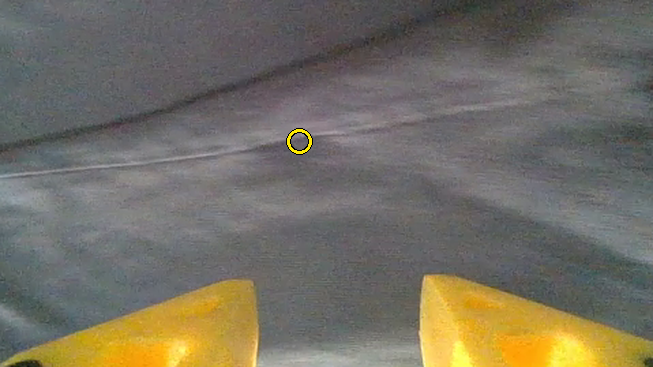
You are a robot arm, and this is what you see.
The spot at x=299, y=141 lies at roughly 17 cm from the camera.
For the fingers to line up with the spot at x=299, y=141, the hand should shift 1 cm left.
